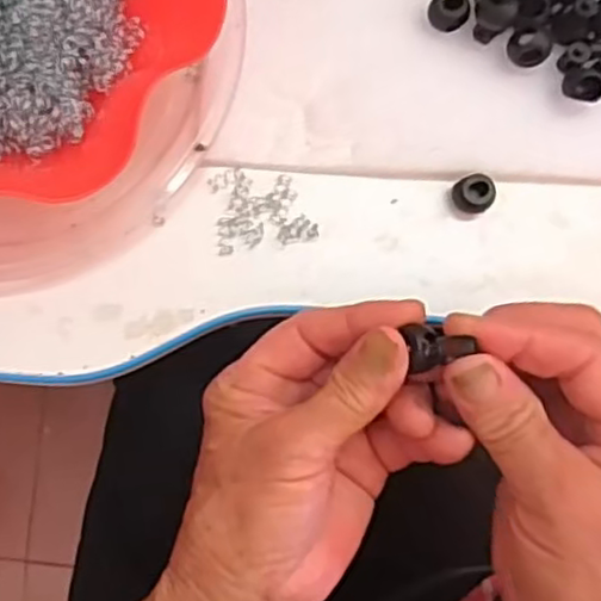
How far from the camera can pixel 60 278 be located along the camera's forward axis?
35.0 cm

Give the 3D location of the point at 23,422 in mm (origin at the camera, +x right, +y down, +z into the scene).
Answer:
(-351, 155, 949)

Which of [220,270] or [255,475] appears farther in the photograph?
[220,270]

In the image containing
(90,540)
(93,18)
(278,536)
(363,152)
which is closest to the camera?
(278,536)

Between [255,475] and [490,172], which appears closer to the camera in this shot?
[255,475]

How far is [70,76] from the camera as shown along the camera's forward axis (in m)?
0.332

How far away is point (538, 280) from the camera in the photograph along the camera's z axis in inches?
14.83

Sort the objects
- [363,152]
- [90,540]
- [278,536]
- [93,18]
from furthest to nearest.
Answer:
[90,540], [363,152], [93,18], [278,536]

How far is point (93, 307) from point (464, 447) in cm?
16.9

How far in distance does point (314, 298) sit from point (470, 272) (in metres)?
0.071

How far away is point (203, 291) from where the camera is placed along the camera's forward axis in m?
0.355

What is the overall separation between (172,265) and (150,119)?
7.2 cm

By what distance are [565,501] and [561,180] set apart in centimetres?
16.5

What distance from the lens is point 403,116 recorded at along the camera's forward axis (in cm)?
37.2

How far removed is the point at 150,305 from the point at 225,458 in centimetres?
9.1

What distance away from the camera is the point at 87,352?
346mm

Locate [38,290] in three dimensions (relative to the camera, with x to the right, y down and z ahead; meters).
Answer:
(-0.121, -0.005, 0.347)

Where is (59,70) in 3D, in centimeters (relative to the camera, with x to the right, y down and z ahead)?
(-10.5, -10.0, 33.1)

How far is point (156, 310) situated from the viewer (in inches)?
13.85

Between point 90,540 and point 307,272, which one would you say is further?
point 90,540

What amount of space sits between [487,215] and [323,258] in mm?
76

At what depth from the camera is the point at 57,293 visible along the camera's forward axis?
0.349 m

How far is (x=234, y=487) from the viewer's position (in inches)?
11.28
